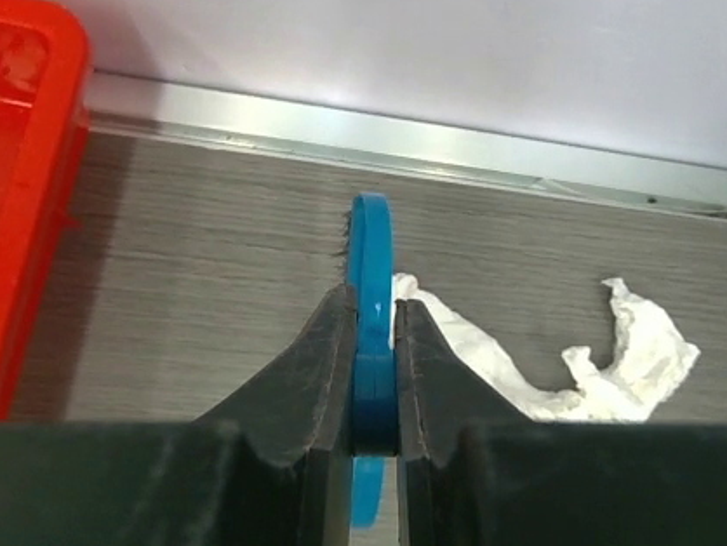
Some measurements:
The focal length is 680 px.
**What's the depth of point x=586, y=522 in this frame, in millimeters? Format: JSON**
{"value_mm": 32}

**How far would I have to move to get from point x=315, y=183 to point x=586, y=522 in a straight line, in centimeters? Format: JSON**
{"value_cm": 31.3}

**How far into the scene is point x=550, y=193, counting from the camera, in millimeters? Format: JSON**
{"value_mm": 352}

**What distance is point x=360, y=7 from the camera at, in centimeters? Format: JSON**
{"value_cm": 25.4}

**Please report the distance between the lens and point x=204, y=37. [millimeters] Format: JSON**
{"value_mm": 294}

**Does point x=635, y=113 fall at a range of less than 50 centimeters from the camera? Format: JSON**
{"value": true}

